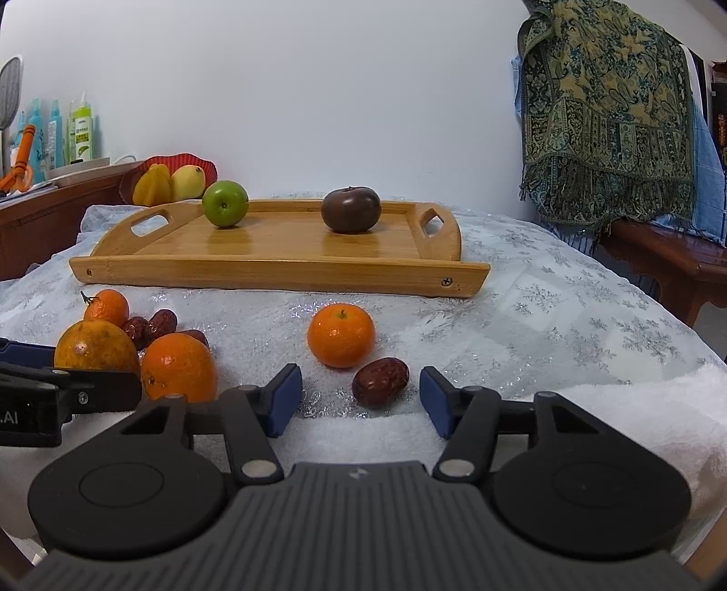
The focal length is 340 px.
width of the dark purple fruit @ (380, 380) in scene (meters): 0.021
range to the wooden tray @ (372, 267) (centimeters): 23.8
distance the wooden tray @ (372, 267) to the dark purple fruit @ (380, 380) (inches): 4.0
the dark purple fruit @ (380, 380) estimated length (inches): 1.2
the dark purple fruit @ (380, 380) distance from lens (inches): 6.1
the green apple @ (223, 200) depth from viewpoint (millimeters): 371
